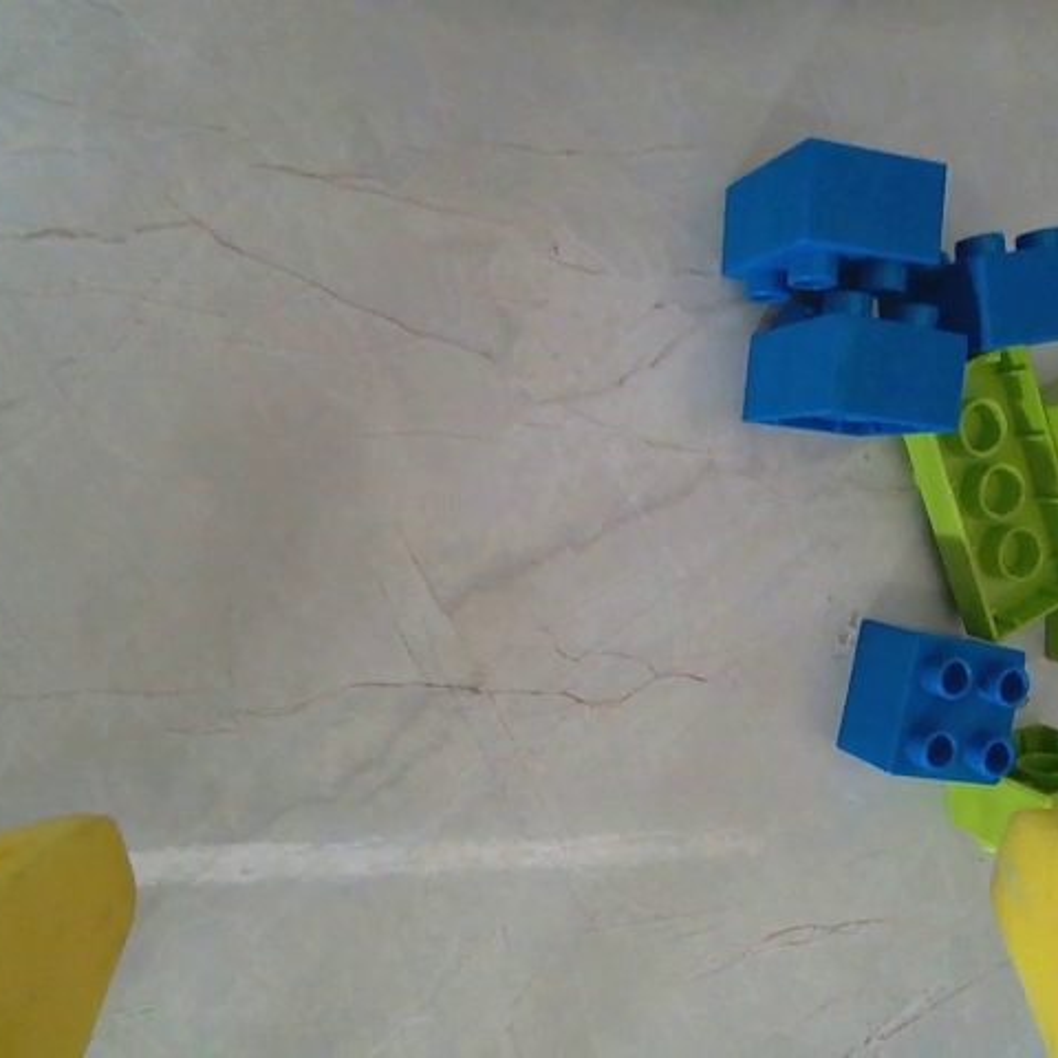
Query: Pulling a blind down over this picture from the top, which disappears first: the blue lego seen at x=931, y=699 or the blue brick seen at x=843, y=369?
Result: the blue brick
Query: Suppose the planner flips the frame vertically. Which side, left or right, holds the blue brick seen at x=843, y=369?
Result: right
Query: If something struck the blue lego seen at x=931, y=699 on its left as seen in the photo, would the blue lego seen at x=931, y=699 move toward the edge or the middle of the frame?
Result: the edge
